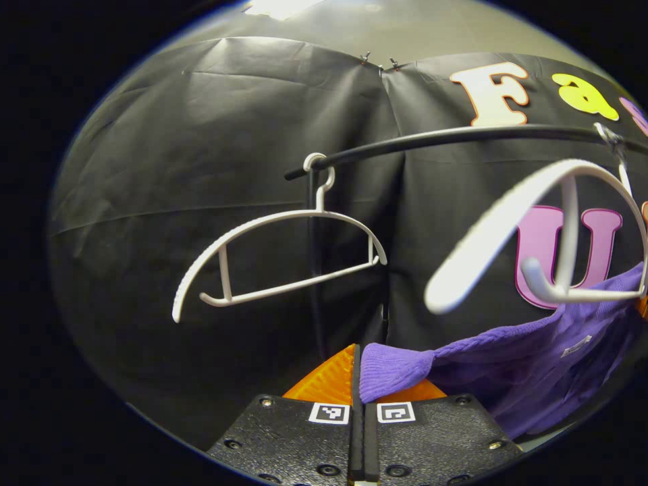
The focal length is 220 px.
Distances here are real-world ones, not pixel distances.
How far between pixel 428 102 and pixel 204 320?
34.80 inches

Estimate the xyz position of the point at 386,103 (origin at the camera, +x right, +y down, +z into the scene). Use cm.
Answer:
(19.2, -56.9, 59.6)

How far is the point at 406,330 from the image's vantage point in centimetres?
52.4

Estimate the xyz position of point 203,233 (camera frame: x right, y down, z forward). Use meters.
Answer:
(-0.195, -0.017, 0.308)

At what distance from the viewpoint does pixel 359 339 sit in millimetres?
532

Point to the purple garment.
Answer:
[540, 352]

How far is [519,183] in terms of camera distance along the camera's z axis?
0.328m

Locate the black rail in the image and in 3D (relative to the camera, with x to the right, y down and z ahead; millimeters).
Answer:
(459, 139), at (118, -111, 147)

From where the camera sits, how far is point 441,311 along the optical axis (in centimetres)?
46.3

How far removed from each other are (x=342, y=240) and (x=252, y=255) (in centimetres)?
20.1

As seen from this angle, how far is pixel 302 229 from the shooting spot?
401mm

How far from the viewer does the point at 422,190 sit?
20.56 inches

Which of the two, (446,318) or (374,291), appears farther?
(374,291)

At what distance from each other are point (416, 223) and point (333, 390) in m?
0.531

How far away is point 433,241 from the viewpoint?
0.497 m

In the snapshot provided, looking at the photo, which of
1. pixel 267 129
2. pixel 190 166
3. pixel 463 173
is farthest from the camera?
pixel 463 173

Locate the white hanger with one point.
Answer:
(569,225)

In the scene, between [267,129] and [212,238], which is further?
[267,129]

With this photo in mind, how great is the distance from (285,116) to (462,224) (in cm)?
50.5

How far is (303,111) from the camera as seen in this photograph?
1.370 feet
